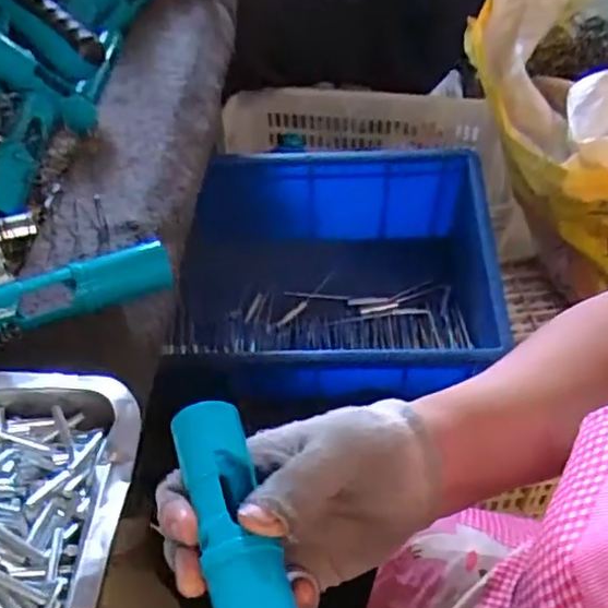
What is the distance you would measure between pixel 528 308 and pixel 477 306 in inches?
6.05

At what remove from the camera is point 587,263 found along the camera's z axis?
2.684ft

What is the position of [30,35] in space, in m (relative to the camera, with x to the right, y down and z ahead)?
(-0.221, -0.206, 0.618)

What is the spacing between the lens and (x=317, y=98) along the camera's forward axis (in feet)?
4.704

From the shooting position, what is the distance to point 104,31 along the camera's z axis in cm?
77.2

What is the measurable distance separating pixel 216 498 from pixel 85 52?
481 mm

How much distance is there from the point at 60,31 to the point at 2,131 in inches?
4.29

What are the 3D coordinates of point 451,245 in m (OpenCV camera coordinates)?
(0.195, -0.065, 0.917)

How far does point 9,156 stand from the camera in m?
0.562

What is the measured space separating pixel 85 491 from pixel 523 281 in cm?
82.9

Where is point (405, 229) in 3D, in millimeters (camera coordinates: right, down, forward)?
(135, -84, 926)

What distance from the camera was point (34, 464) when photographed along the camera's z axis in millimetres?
321

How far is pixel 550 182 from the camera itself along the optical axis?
612mm

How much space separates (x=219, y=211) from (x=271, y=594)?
0.675 metres

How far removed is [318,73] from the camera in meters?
1.453

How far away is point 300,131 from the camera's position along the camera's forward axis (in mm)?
1442

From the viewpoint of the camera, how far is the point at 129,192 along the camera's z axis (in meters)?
0.537
